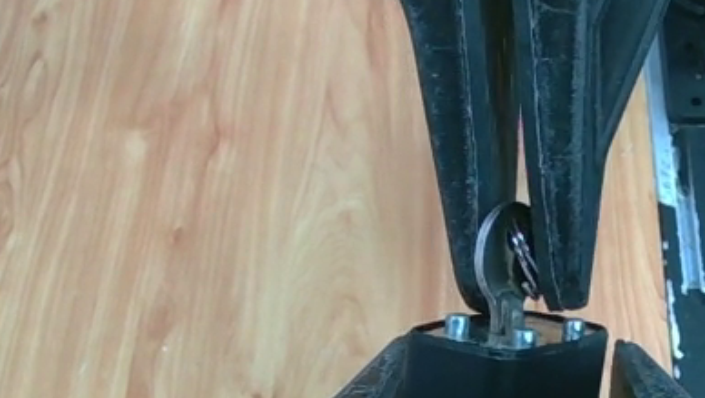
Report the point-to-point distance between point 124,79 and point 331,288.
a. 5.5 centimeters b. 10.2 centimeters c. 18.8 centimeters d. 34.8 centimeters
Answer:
c
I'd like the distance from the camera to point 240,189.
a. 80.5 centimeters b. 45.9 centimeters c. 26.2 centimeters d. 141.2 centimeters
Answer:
b
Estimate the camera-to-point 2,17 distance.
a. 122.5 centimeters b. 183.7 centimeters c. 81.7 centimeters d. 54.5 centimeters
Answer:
d
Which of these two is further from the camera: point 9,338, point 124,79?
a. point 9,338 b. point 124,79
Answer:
b
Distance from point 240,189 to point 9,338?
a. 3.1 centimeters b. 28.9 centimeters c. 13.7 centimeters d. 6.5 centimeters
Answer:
c
